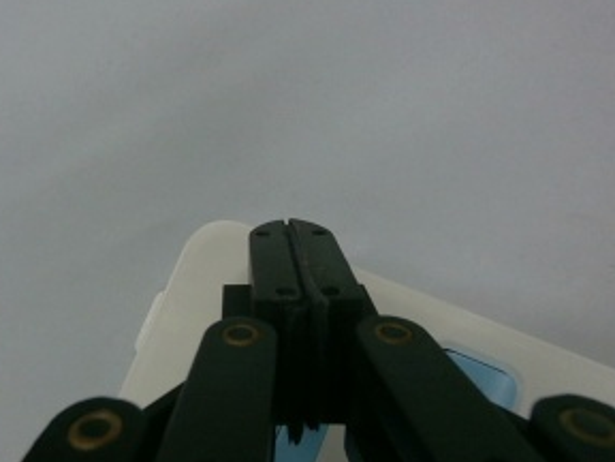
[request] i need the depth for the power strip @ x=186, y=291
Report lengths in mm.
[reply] 116 mm
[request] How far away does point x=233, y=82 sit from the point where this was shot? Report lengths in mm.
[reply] 160 mm
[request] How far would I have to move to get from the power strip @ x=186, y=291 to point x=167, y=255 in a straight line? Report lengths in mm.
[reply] 36 mm
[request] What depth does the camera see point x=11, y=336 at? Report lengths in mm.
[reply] 144 mm
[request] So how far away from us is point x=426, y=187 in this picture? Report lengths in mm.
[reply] 151 mm
